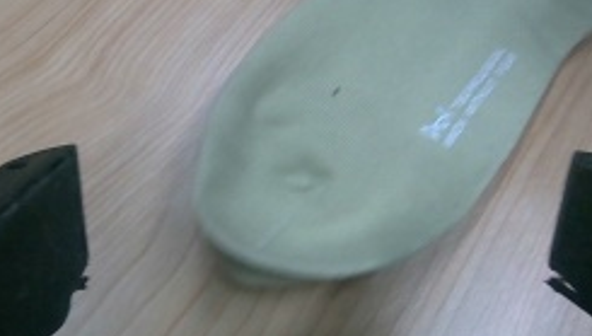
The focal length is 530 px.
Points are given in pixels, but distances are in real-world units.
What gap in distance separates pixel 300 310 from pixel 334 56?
3.19 inches

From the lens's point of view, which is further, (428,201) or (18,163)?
(428,201)

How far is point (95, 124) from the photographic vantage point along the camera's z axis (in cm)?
15.3

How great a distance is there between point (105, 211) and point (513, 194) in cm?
11.8

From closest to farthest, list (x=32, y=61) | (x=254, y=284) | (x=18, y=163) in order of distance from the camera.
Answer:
(x=18, y=163), (x=254, y=284), (x=32, y=61)

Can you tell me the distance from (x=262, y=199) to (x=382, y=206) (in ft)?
0.11

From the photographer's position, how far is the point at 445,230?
0.497ft

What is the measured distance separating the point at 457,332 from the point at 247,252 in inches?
2.32

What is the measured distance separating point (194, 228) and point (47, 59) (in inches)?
2.91

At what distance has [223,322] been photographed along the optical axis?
13.4 cm

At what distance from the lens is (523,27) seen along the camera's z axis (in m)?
0.18

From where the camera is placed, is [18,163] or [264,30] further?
[264,30]

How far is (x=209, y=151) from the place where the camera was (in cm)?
14.5

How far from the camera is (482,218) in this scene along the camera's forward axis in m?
0.15

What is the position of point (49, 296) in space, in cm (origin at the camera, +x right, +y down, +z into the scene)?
(-3.8, 2.0, 7.9)

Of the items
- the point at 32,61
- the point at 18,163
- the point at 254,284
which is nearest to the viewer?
the point at 18,163

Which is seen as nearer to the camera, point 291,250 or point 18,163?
point 18,163

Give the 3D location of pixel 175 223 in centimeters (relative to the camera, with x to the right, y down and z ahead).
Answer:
(-3.3, 1.5, 14.3)

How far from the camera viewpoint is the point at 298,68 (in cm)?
16.4

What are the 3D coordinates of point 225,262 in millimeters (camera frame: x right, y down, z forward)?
(-19, 25, 141)

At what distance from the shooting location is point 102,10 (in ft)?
0.56

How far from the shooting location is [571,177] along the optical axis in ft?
0.29

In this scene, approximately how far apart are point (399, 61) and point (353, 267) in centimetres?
7.2
